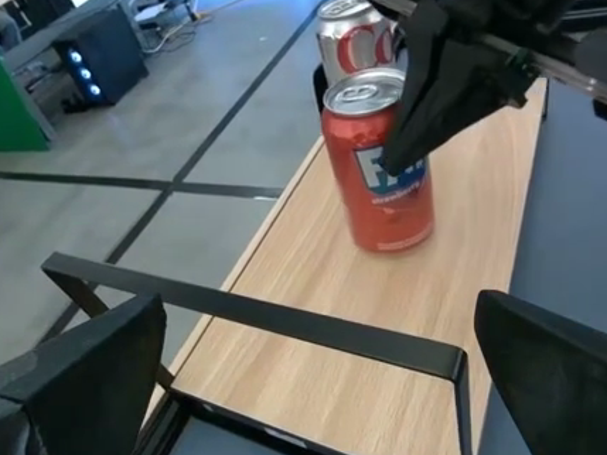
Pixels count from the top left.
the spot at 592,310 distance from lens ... 33.7 centimetres
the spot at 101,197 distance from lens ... 242.8 centimetres
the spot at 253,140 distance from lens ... 238.7 centimetres
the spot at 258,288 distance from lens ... 37.6 centimetres
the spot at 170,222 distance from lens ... 206.4 centimetres
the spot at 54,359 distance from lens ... 6.9 centimetres
